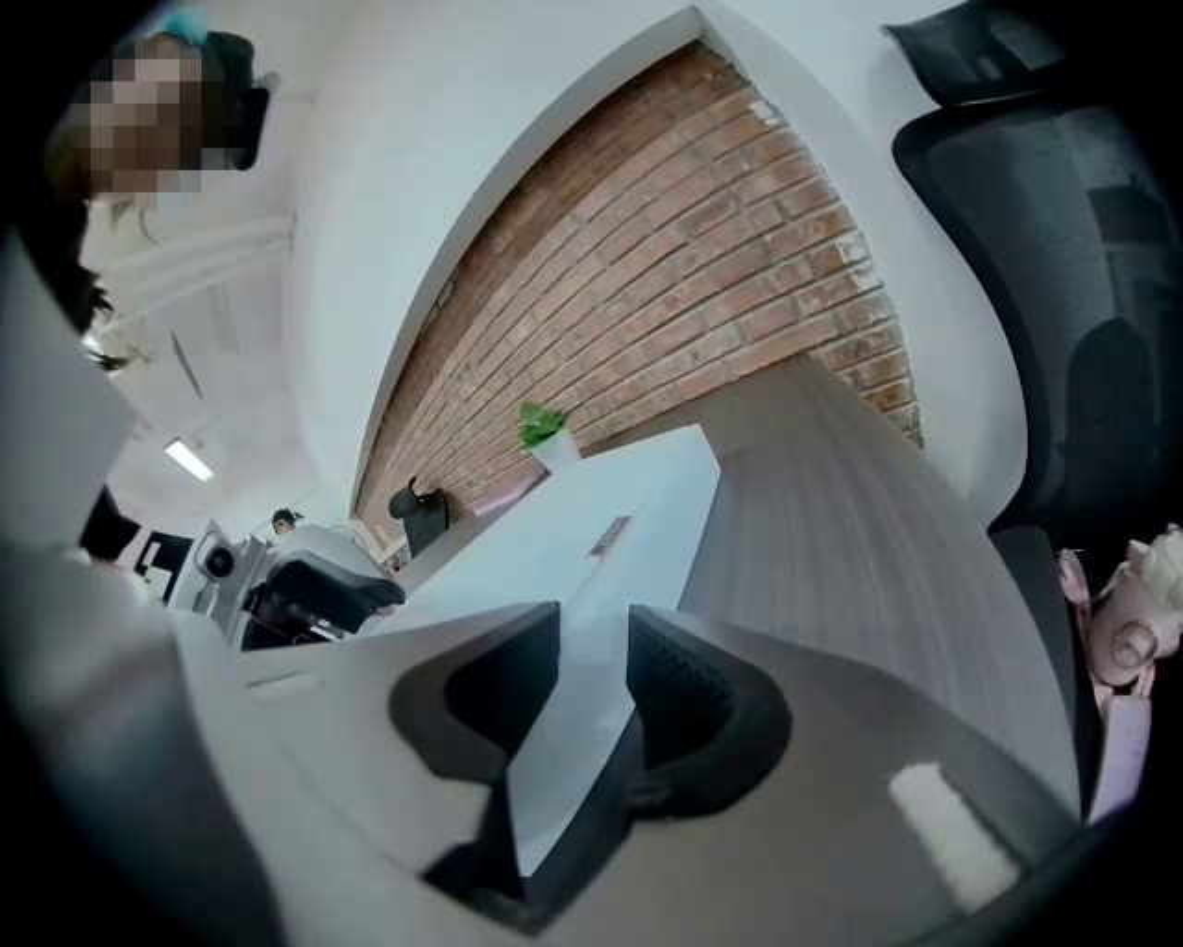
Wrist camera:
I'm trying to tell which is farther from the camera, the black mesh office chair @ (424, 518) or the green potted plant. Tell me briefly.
The black mesh office chair is further.
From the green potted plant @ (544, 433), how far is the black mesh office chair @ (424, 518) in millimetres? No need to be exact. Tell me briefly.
I get 1198 mm.
